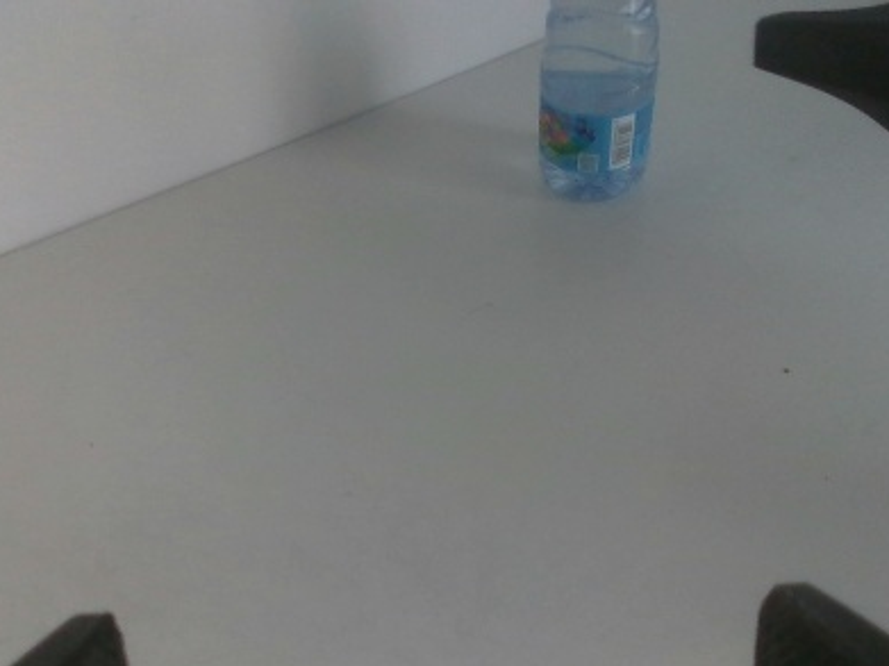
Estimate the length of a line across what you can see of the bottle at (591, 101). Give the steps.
Physical size ~ 6.3 cm
Endpoints: (539, 101), (653, 101)
Size in pixels = 653 - 539 = 114 px
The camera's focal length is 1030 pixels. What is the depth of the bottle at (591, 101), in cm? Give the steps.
Distance = focal length * physical size / size in pixels = 1030 * 6.3 / 114 = 56.9 cm
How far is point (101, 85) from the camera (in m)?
0.585
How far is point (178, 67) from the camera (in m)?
0.604
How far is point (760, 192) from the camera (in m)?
0.611
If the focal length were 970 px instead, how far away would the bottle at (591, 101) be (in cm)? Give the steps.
Distance = focal length * physical size / size in pixels = 970 * 6.3 / 114 = 53.6 cm
